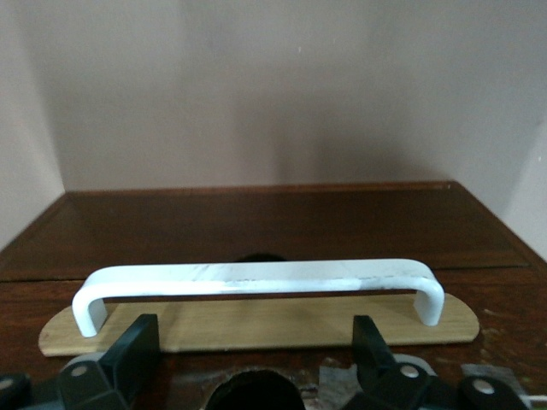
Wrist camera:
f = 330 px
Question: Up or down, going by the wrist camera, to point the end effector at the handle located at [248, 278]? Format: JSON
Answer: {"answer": "up"}

